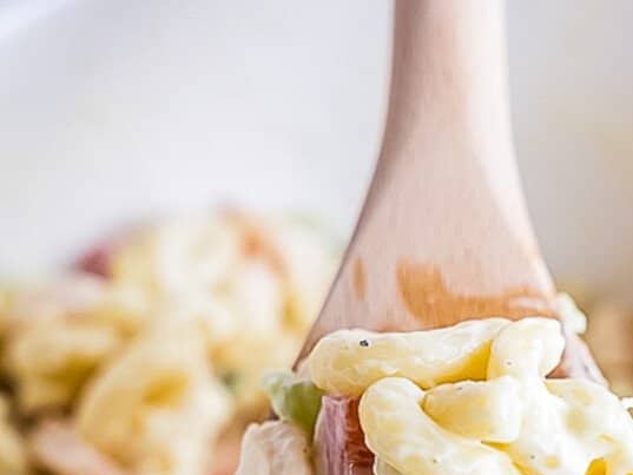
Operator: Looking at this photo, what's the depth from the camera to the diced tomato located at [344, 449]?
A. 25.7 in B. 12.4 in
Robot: B
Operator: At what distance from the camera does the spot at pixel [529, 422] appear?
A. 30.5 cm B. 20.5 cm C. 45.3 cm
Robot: A
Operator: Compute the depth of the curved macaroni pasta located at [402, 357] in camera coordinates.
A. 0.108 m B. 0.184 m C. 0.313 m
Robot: C
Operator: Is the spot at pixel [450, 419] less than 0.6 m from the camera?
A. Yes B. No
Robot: A
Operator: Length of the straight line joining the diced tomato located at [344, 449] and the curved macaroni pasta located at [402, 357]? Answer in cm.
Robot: 1.6 cm.
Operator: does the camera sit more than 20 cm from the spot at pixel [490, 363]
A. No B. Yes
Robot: B
